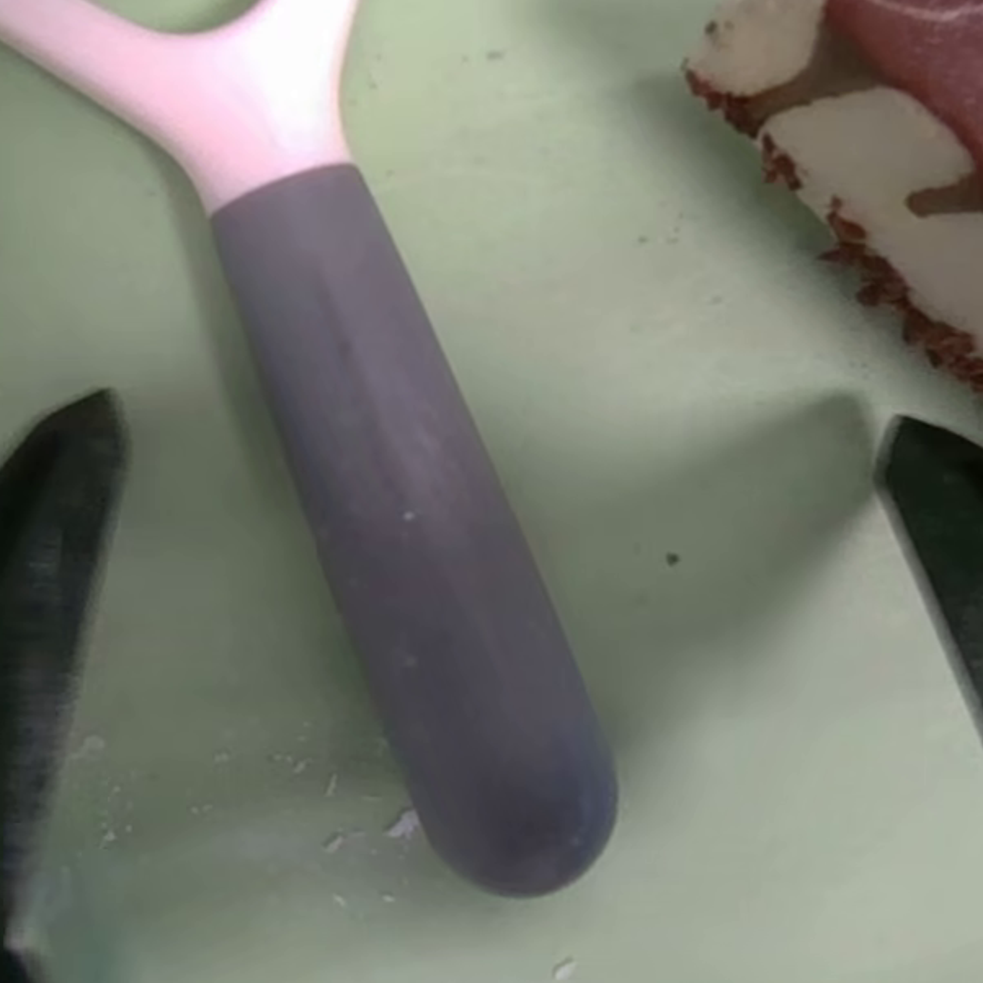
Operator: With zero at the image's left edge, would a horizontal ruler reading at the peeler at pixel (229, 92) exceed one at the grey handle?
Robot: no
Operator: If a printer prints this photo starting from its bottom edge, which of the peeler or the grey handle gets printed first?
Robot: the grey handle
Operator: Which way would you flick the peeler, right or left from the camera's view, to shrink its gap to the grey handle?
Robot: right
